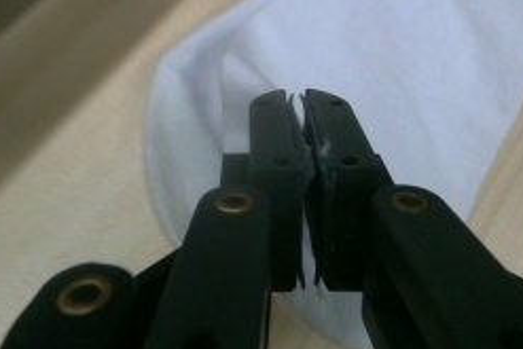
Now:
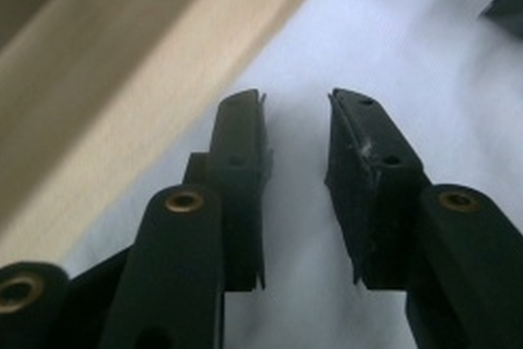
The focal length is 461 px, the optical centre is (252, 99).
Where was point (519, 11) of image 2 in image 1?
moved
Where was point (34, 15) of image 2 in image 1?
out of view
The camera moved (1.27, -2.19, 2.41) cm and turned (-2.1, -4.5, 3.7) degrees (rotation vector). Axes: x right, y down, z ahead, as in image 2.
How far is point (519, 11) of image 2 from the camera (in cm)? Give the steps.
Match in image 1: it moved, so can't triangulate
Estimated depth ≈ 10.4 cm
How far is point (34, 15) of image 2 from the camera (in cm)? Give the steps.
Match in image 1: out of view, so can't triangulate
Estimated depth ≈ 12.5 cm
